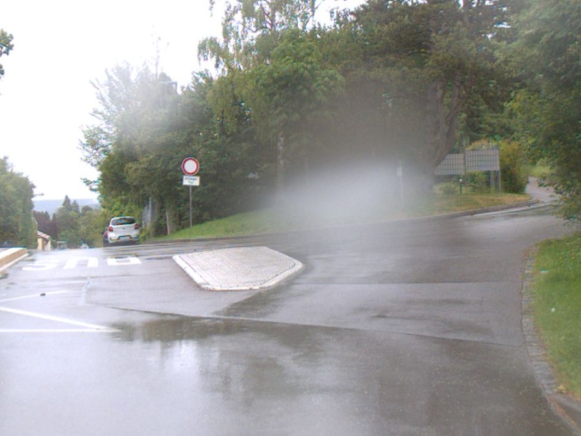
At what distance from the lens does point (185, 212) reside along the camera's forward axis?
41085mm

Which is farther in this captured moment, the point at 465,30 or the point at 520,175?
the point at 520,175

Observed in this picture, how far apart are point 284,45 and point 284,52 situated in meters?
0.36

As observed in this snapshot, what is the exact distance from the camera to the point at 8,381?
7572mm

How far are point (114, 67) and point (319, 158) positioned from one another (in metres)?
26.8

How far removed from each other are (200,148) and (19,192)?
49.3 feet

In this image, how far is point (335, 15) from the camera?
3811cm

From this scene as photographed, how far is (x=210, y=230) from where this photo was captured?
1270 inches

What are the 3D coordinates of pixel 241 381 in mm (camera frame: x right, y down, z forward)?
(-360, 1147, 7767)

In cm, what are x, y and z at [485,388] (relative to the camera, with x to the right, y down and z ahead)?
(137, 115, 758)

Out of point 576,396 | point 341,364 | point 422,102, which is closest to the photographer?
point 576,396

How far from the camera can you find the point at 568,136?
18.0m

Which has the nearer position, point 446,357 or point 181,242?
point 446,357

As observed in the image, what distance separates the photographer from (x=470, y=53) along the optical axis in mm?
31927

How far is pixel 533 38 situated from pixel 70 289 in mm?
8487

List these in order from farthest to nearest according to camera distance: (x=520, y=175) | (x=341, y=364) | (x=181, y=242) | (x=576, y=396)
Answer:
(x=520, y=175) > (x=181, y=242) > (x=341, y=364) > (x=576, y=396)

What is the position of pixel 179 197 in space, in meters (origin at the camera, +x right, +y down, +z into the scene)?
(-4.34, -0.77, 40.71)

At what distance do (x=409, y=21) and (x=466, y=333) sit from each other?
3112 cm

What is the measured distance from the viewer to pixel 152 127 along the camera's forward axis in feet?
136

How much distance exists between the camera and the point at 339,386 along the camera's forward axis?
751cm

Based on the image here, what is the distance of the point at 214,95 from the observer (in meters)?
36.7

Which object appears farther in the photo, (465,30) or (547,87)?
(465,30)

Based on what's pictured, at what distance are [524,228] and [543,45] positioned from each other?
757 centimetres
